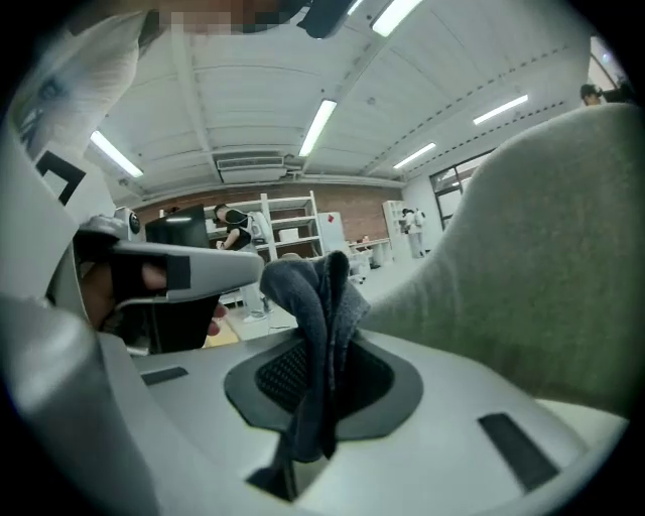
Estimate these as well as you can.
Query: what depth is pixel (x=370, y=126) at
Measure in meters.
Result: 2.334m from the camera.
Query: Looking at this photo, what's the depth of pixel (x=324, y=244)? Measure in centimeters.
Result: Roughly 316.6cm.
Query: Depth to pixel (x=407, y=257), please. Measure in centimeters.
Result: Roughly 435.2cm.
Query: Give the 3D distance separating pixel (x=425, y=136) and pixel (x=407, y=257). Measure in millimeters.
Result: Best guess: 3327mm.
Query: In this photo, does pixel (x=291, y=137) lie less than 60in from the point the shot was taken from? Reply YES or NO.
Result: NO
